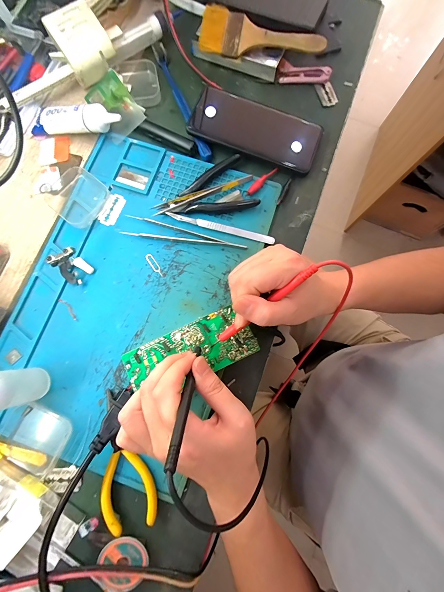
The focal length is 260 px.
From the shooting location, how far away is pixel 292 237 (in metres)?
0.32

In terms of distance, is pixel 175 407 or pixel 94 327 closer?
pixel 175 407

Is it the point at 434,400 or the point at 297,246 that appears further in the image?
the point at 297,246

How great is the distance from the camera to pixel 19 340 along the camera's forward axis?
0.948ft

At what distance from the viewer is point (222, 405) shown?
0.21 metres

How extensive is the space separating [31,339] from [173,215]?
216mm

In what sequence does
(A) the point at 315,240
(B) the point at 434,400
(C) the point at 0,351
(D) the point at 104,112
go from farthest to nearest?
(A) the point at 315,240
(D) the point at 104,112
(C) the point at 0,351
(B) the point at 434,400

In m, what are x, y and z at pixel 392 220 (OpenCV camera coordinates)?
(0.710, -0.315, 1.074)

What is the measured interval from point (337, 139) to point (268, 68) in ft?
0.44

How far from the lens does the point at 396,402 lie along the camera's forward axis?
10.38 inches

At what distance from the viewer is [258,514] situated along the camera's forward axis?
23.1cm

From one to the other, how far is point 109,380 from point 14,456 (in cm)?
12.0

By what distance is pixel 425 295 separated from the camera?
1.015 feet

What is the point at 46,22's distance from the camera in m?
0.31

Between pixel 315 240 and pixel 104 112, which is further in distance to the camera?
pixel 315 240

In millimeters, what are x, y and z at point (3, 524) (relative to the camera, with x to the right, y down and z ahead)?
(-212, 222, 250)

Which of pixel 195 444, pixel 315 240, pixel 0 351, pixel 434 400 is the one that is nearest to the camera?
pixel 195 444

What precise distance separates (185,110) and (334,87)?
0.681ft

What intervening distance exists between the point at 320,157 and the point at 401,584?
1.339 feet

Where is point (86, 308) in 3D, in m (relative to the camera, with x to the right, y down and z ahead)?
(-0.158, 0.014, 0.300)

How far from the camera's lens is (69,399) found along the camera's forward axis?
0.913ft

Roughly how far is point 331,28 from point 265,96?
14.8 cm

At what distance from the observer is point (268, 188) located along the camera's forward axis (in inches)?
12.91
